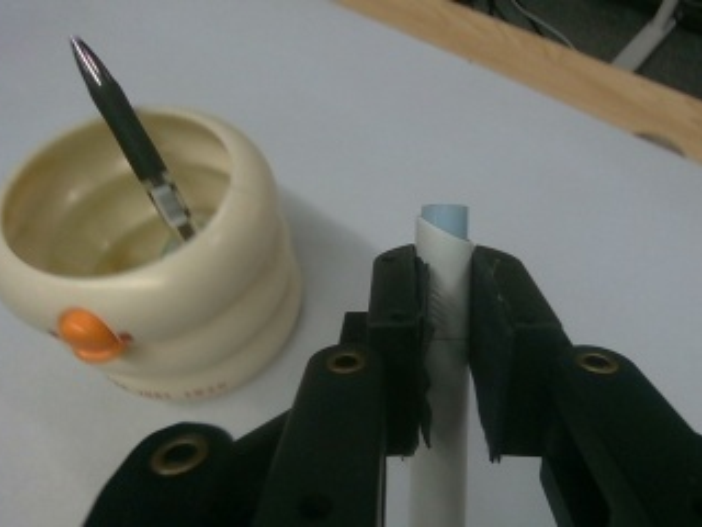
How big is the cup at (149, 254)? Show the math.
Real size ≈ 9.8 cm
Edges: (79, 358), (234, 129)
Apparent size = √((234 - 79)² + (358 - 129)²) = 277 px
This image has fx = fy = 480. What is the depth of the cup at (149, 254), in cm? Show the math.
Depth = focal length · real size / apparent size = 480 · 9.8 / 277 = 17.0 cm
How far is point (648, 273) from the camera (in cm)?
26.9
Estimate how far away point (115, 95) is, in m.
0.177
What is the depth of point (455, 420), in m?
0.092
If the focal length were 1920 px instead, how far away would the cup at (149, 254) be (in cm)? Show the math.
Depth = focal length · real size / apparent size = 1920 · 9.8 / 277 = 67.9 cm
